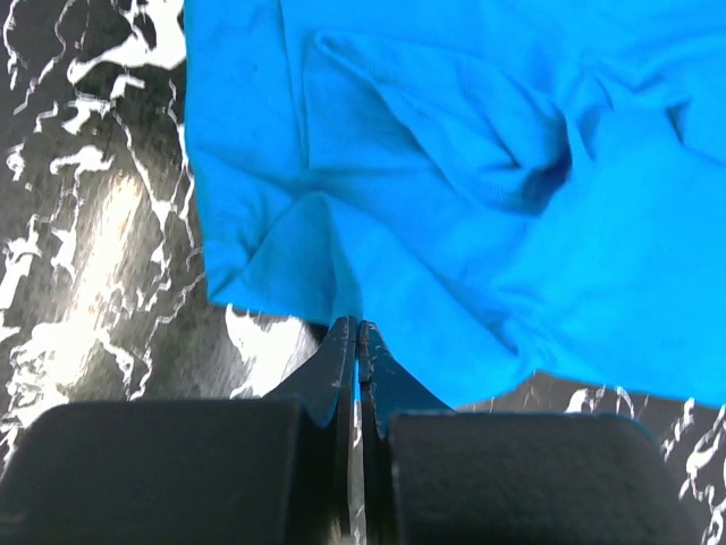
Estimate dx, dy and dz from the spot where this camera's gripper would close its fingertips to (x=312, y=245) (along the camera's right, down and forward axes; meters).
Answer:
(-0.022, -0.034, 0.058)

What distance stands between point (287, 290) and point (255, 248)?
24 mm

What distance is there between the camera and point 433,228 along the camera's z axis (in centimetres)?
22.7

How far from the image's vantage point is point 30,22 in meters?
0.170

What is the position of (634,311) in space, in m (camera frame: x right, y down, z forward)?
(0.171, 0.022, 0.277)

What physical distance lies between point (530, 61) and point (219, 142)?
158 mm

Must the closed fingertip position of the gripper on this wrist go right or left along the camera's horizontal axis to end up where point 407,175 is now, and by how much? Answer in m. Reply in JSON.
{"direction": "right", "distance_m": 0.023}

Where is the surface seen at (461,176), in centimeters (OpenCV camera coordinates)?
(4.8, -5.0, 21.9)

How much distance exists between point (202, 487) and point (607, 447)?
0.097 ft

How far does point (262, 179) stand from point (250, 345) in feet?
0.264

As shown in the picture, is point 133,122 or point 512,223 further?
point 512,223

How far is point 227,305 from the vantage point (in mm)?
211

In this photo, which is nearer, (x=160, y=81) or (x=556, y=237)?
(x=160, y=81)

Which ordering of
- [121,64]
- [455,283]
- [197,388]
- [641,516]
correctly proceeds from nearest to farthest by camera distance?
[641,516] → [121,64] → [197,388] → [455,283]

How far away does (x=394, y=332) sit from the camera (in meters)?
0.229

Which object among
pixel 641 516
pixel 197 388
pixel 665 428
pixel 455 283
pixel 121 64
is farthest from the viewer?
pixel 665 428

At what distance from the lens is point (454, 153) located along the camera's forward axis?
216 millimetres

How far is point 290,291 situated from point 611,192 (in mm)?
192

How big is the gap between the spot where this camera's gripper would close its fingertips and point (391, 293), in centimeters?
7.9

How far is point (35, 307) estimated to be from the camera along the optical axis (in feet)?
0.616

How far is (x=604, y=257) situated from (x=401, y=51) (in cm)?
16.7

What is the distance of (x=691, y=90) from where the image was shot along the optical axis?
25.6cm

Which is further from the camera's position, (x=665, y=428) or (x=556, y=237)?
(x=665, y=428)

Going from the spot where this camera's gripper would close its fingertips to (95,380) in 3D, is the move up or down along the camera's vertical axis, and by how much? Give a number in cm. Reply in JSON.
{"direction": "down", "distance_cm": 2.8}

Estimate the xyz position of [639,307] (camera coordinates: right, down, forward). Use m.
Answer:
(0.174, 0.019, 0.278)

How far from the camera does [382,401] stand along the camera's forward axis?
0.269 ft

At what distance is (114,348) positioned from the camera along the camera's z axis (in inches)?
7.86
